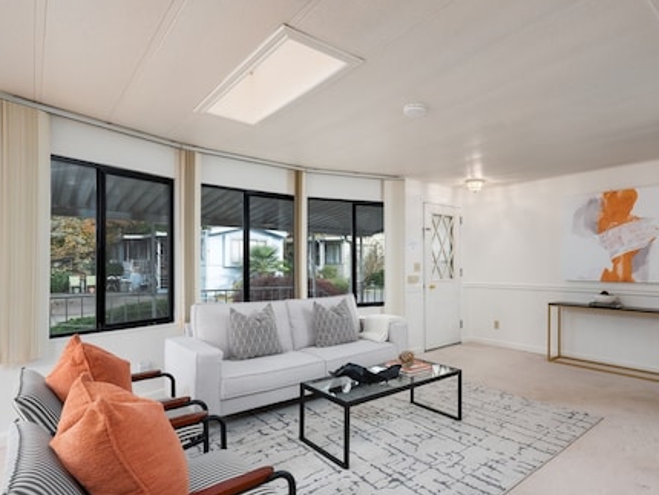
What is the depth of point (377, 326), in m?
4.28
